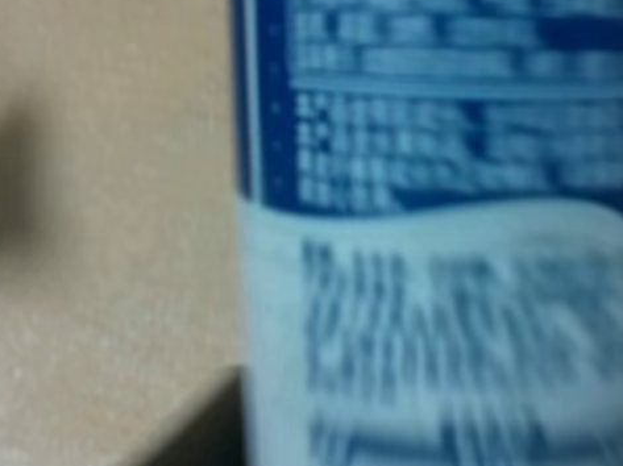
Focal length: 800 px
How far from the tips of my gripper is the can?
Approximately 6.1 cm
